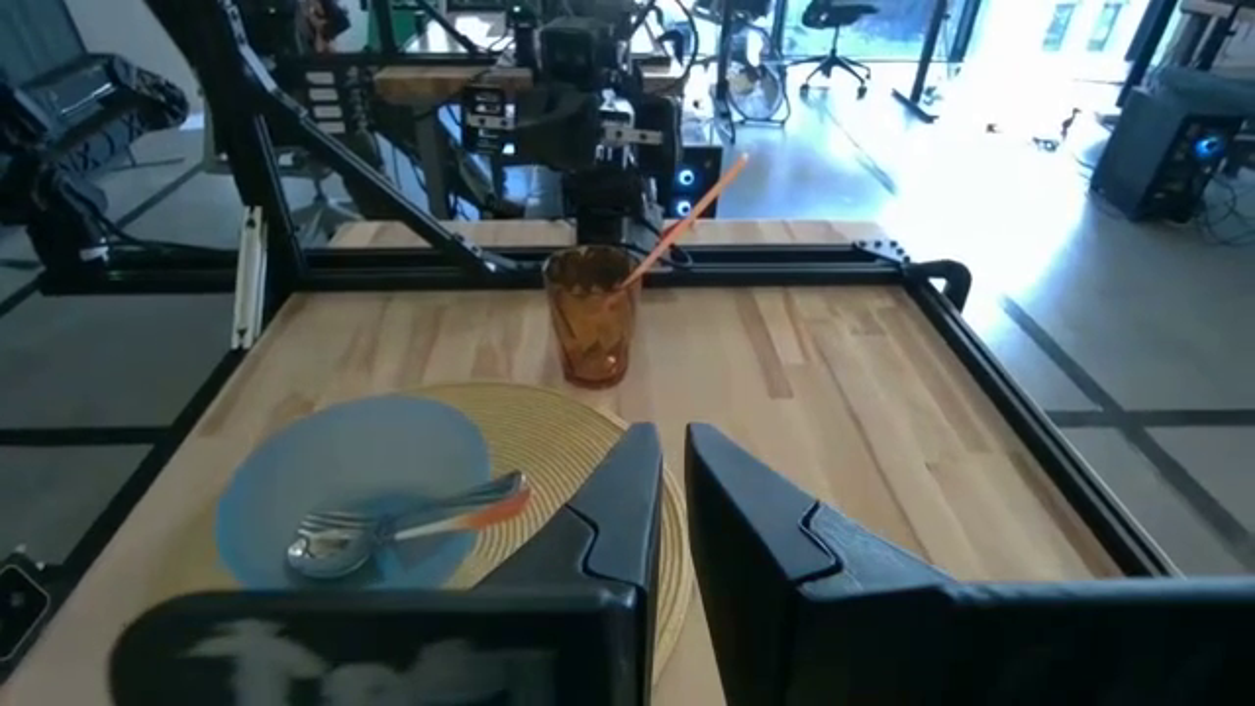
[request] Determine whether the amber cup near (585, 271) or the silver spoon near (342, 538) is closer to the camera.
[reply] the silver spoon
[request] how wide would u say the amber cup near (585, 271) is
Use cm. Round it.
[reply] 7 centimetres
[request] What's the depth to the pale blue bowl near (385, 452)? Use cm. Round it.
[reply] 48 centimetres
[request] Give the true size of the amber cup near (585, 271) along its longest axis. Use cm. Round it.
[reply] 13 centimetres
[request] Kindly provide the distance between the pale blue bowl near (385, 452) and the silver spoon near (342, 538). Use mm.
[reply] 69 millimetres
